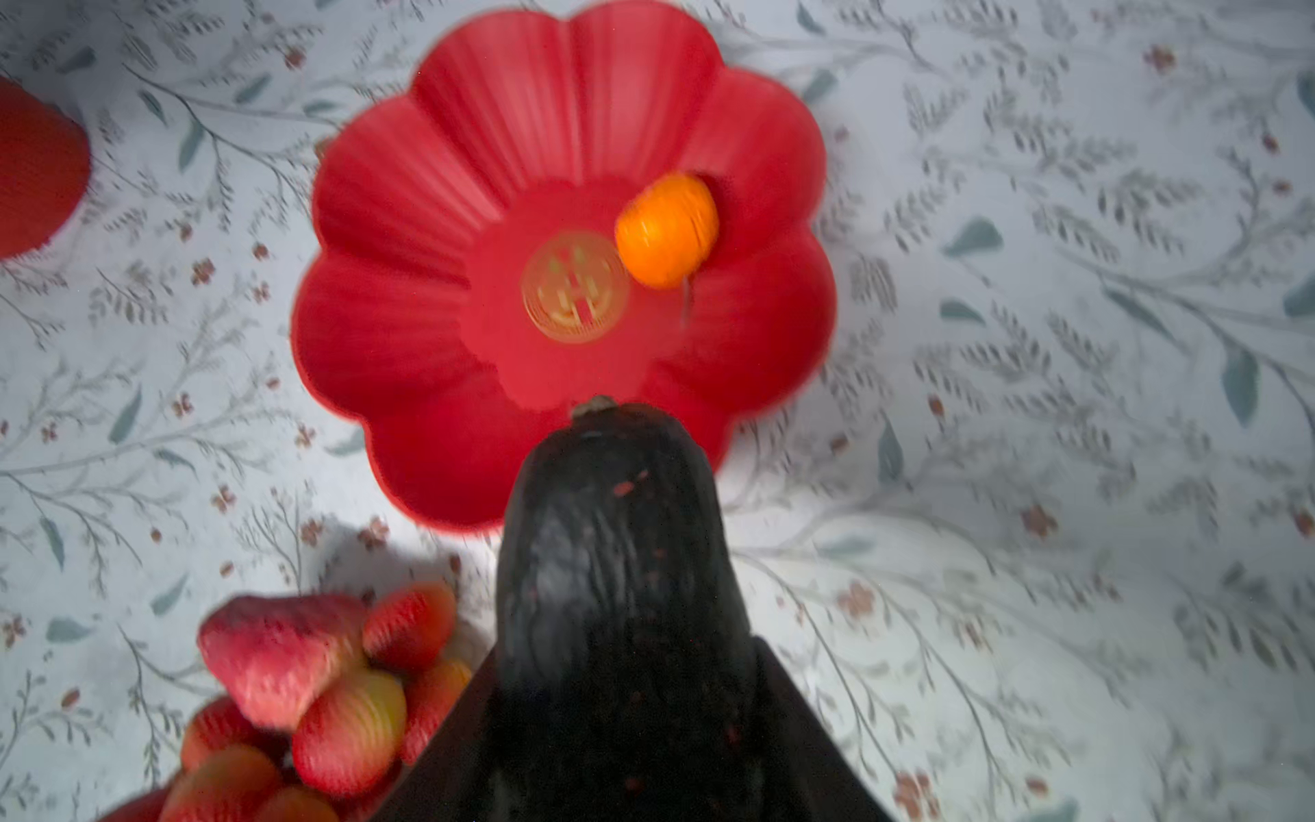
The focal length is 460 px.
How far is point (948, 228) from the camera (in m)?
0.24
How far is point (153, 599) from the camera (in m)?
0.25
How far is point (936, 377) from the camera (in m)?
0.23
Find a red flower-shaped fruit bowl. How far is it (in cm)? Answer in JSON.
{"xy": [472, 315], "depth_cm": 26.0}
